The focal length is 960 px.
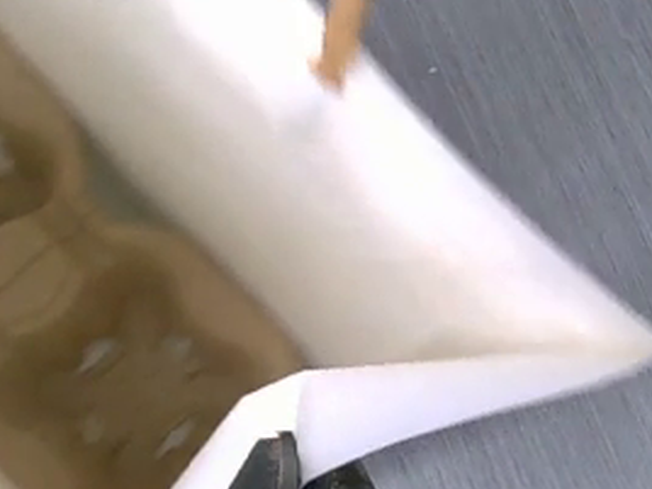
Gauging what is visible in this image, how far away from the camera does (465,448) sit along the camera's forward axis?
0.405 metres

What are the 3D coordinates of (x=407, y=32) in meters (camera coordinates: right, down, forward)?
(0.035, -0.091, 0.427)

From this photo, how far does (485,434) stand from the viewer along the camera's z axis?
0.405 meters

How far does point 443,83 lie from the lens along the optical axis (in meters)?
0.422

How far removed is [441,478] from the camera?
40.6 centimetres

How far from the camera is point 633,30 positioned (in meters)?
0.410

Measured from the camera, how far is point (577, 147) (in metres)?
0.409

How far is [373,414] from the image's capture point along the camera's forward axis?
0.432 ft

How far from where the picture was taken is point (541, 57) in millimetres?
416

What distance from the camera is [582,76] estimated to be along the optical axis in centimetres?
41.2
